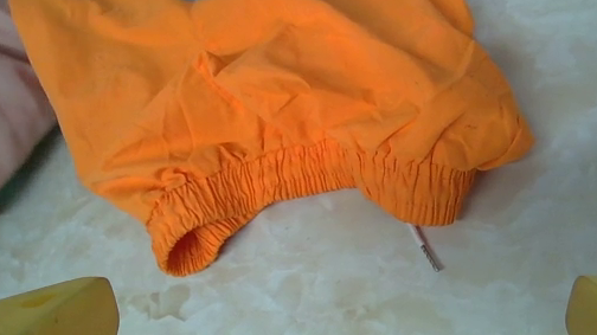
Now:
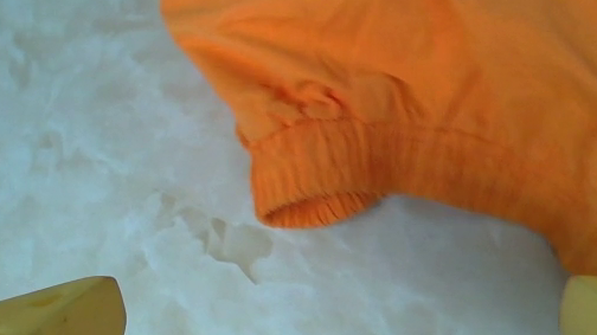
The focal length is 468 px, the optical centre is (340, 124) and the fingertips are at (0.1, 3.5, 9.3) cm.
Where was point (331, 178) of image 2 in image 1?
[189, 219]
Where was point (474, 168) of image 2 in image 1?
[288, 168]
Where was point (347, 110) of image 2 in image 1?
[191, 175]
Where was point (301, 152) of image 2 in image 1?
[167, 213]
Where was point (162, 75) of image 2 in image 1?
[104, 224]
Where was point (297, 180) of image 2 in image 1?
[169, 231]
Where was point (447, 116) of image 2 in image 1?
[260, 147]
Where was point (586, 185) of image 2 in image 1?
[351, 139]
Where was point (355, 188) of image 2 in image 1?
[210, 218]
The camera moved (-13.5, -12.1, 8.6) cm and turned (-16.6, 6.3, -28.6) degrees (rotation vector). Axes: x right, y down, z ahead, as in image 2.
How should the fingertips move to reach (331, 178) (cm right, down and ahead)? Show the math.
Same point in image 1: (189, 219)
Lens distortion: small
Without the rotation = (189, 219) rotated by (16.6, -6.3, 28.6) degrees = (136, -13)
Disparity in x = 136 - 331 = -195 px
Pixels from centre = 136 - 340 = -204 px
Depth = (focal length * move right - pixels from centre * move ahead) / disparity = (468 * (-13.5) - (-204) * 8.6) / (-195) = (-6318 - (-1754.4)) / (-195) = -4563.6 / (-195) = 23.4 cm
Right of the camera = (x - centre x) * depth / focal length = (331 - 340) * 23.4 / 468 = -0.5 cm
Down from the camera = (y - centre y) * depth / focal length = (178 - 124) * 23.4 / 468 = 2.7 cm
From the fingertips = (right, down, depth) - fingertips = (-0.5, 2.7, 23.4) - (0.1, 3.5, 9.3) = (-0.6, -0.8, 14.1) cm
Is that point where the fingertips would close? no
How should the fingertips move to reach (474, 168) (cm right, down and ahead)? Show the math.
Same point in image 1: (288, 168)
Lens distortion: small
Without the rotation = (288, 168) rotated by (16.6, -6.3, 28.6) degrees = (254, -9)
Disparity in x = 254 - 474 = -220 px
Pixels from centre = 254 - 340 = -86 px
Depth = (focal length * move right - pixels from centre * move ahead) / disparity = (468 * (-13.5) - (-86) * 8.6) / (-220) = (-6318 - (-739.6)) / (-220) = -5578.4 / (-220) = 25.4 cm
Right of the camera = (x - centre x) * depth / focal length = (474 - 340) * 25.4 / 468 = 7.3 cm
Down from the camera = (y - centre y) * depth / focal length = (168 - 124) * 25.4 / 468 = 2.4 cm
From the fingertips = (right, down, depth) - fingertips = (7.3, 2.4, 25.4) - (0.1, 3.5, 9.3) = (7.2, -1.1, 16.1) cm
Is that point where the fingertips would close? no
